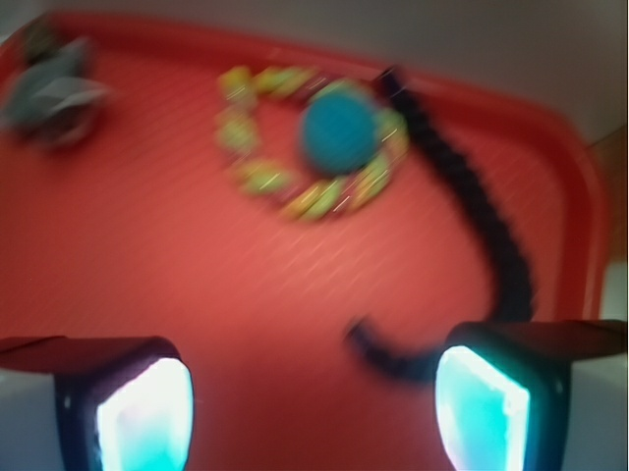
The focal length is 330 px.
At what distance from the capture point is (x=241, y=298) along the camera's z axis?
18.0 cm

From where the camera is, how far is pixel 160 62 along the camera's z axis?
202mm

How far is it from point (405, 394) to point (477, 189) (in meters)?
0.12

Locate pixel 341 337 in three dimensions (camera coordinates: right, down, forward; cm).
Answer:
(2.4, 5.4, 17.9)

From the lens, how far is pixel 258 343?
17.7 cm

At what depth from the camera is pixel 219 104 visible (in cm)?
19.9

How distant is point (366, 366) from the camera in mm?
177

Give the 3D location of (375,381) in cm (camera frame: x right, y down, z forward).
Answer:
(4.2, 7.8, 17.6)

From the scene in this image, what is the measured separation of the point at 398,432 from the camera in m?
0.17

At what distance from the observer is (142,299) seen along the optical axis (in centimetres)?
17.9

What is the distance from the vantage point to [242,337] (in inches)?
6.98

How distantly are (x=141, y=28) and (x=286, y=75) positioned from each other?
0.10m

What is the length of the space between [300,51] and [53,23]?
16.9cm

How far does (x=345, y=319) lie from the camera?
18.0 centimetres

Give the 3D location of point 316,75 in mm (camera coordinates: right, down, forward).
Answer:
(11, -102, 197)
